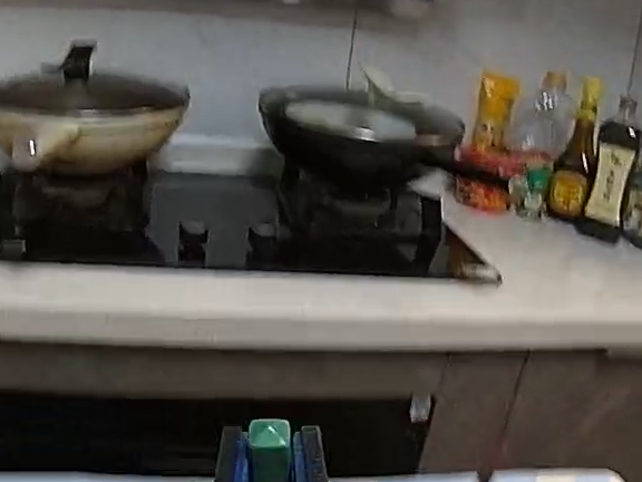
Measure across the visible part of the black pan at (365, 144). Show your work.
True span ~ 13.9 cm
Opposite edges: (381, 189), (385, 97)
Span in the image = sqrt((385 - 381)**2 + (189 - 97)**2) = 92 px
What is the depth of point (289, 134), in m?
0.980
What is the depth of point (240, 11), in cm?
118.7
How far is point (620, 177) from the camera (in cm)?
110.2
